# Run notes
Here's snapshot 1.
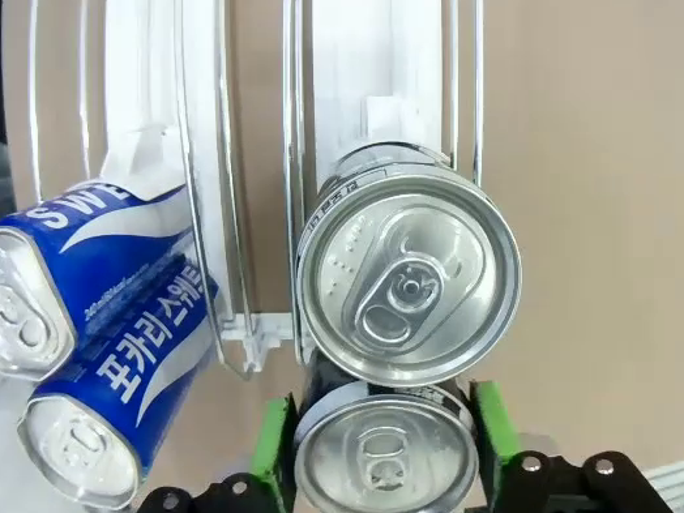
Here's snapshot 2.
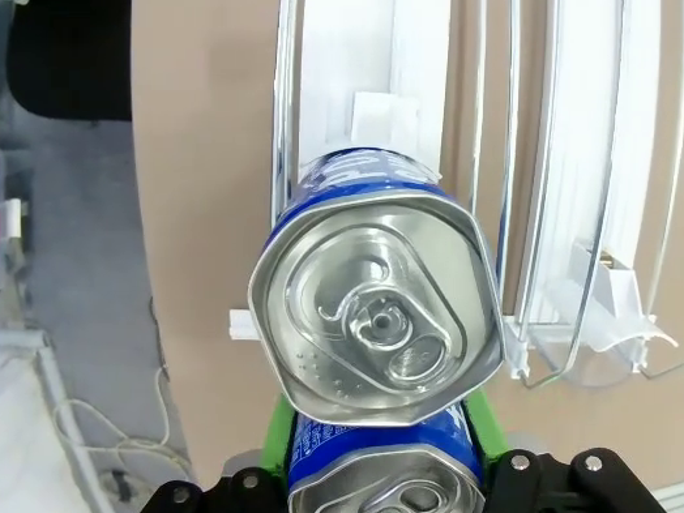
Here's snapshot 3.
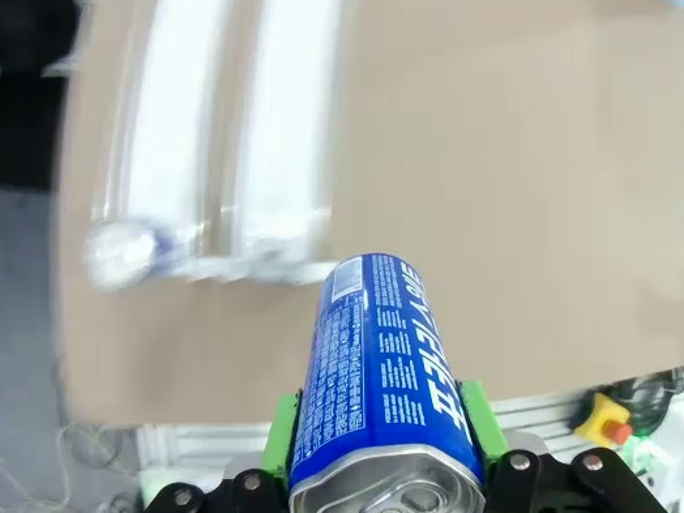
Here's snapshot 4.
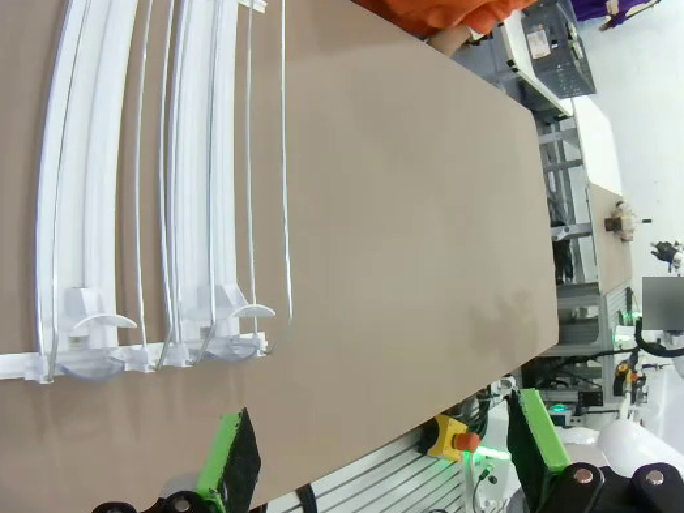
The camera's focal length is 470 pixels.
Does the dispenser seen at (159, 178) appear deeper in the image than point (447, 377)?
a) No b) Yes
a
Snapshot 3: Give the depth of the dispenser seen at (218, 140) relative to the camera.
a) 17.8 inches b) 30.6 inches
a
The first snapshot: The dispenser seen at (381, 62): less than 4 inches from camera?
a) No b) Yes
a
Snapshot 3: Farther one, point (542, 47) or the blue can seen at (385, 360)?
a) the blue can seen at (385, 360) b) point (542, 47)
b
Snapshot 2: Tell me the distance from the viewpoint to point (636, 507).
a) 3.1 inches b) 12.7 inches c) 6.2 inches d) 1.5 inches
a
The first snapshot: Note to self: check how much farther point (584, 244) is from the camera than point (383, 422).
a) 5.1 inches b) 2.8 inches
a
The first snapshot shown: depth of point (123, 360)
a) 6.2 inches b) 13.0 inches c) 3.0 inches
a
